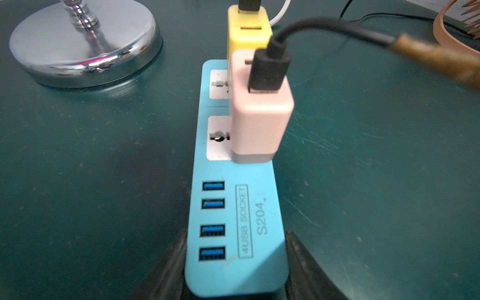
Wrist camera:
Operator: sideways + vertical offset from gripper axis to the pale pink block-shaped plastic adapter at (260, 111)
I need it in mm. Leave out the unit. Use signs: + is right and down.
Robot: 9, -69
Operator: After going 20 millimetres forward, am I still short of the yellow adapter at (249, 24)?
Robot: Yep.
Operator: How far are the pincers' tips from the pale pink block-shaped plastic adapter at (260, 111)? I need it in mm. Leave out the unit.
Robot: 70
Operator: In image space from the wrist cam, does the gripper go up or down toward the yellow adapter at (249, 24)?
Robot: up
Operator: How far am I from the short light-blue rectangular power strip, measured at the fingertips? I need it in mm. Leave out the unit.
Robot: 22
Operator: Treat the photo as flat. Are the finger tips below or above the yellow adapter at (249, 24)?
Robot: Below.
